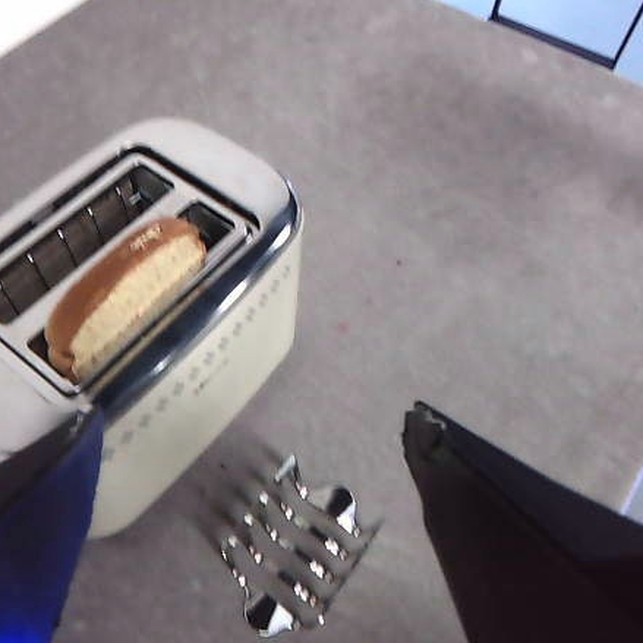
[request] The length of the bread seen at (142, 276) is what, in millimetres? Tell me briefly.
[reply] Estimated 106 millimeters.
[request] At what distance from the camera does the bread seen at (142, 276) appear, in millimetres? Tell me briefly.
[reply] Around 355 millimeters.
